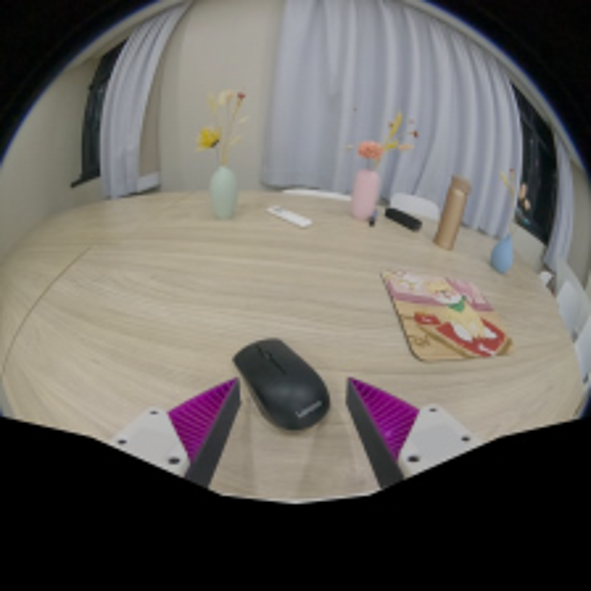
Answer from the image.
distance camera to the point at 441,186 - 1.02 meters
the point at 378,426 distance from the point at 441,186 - 1.41 meters
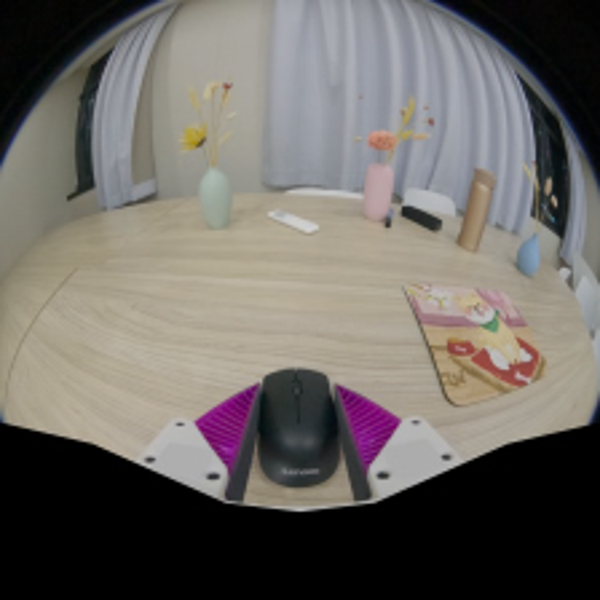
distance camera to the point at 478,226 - 0.42 meters
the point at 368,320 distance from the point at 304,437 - 0.19 meters
